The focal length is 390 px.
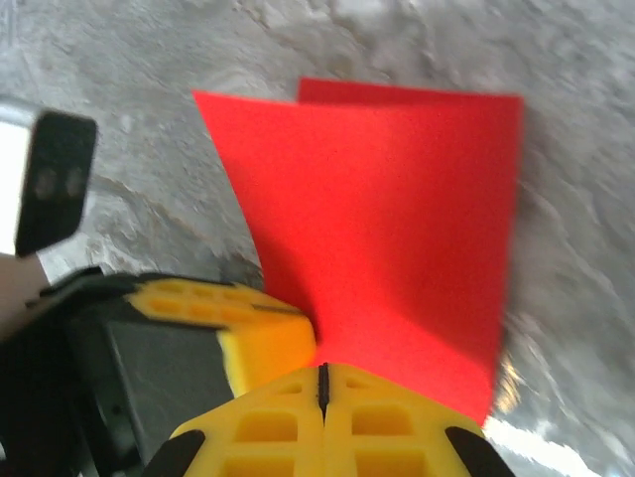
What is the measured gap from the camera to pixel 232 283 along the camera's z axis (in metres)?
0.17

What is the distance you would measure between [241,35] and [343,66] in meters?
0.06

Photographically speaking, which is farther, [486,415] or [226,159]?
[226,159]

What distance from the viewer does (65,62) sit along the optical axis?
264mm

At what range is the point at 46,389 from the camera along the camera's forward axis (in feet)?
0.35

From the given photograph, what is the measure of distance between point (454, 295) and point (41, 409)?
0.393ft

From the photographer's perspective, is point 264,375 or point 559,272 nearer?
point 559,272

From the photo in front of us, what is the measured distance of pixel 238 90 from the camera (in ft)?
0.53

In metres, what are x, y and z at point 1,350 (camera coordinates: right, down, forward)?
(-0.078, 0.027, 0.094)

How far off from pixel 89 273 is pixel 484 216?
161 mm

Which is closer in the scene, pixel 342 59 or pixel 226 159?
pixel 342 59

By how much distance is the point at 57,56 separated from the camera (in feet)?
0.89

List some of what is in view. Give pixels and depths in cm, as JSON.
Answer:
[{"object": "sheet", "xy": [397, 199], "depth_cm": 11.9}]

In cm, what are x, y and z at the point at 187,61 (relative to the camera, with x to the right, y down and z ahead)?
(-6.2, -8.4, 18.2)

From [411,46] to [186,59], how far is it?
11.6cm

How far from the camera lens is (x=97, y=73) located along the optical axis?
238mm

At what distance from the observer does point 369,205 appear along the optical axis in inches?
4.95

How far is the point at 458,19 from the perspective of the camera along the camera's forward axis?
0.349 feet
